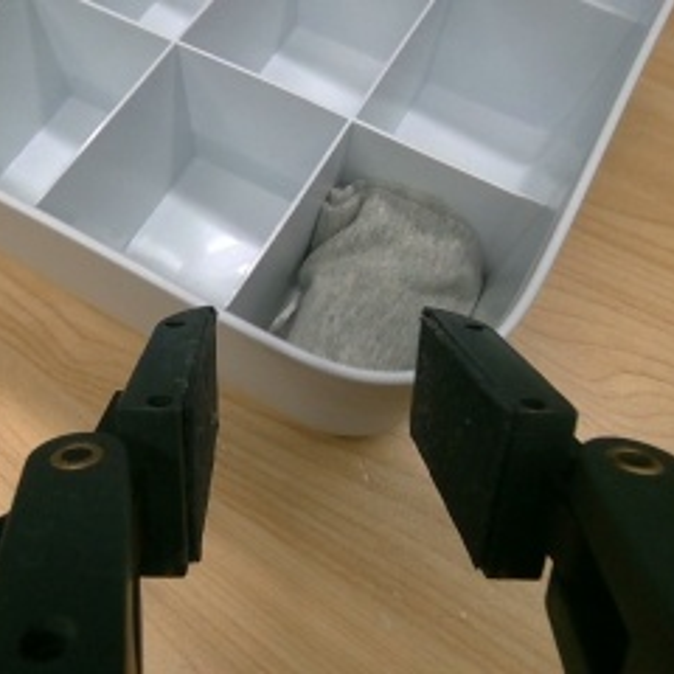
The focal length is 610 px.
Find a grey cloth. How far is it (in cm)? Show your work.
Pixel: (391, 262)
Opposite edges: (310, 249), (466, 314)
Size in the image = sqrt((466 - 310)^2 + (314 - 249)^2) = 169 px
Real size ≈ 5.2 cm
Distance from the camera = focal length * real size / size in the image = 610 * 5.2 / 169 = 18.8 cm
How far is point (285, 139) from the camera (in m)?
0.198
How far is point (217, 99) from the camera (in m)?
0.200
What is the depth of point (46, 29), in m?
0.217
